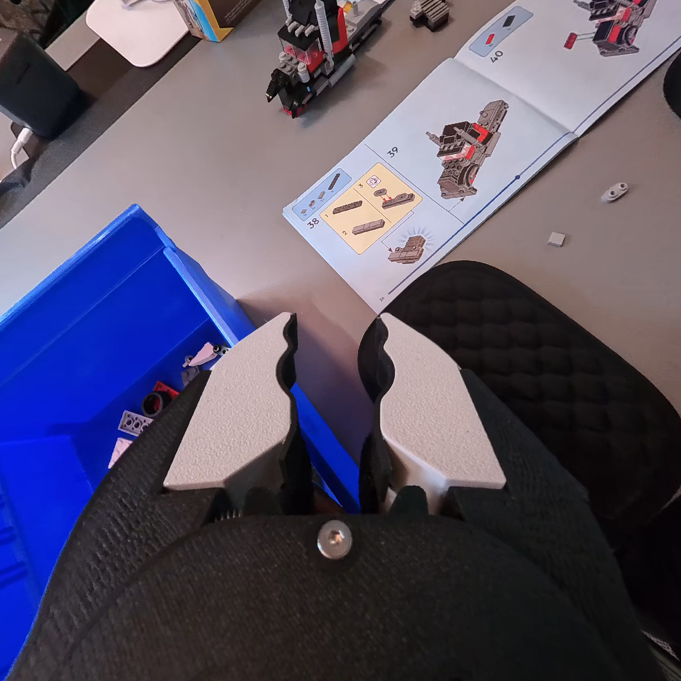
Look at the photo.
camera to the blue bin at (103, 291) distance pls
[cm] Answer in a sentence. In this image, the depth of the blue bin at (103, 291) is roughly 17.2cm.
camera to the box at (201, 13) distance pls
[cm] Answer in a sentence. In this image, the depth of the box at (201, 13) is roughly 28.8cm.
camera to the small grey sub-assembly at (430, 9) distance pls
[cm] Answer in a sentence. In this image, the depth of the small grey sub-assembly at (430, 9) is roughly 25.5cm.
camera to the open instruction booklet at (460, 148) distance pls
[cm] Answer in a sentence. In this image, the depth of the open instruction booklet at (460, 148) is roughly 23.3cm.
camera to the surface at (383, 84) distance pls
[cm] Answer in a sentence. In this image, the depth of the surface at (383, 84) is roughly 26.0cm.
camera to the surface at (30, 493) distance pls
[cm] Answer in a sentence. In this image, the depth of the surface at (30, 493) is roughly 20.3cm.
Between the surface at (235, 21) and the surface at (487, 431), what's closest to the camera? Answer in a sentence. The nearer to the camera, of the surface at (235, 21) and the surface at (487, 431), is the surface at (487, 431).
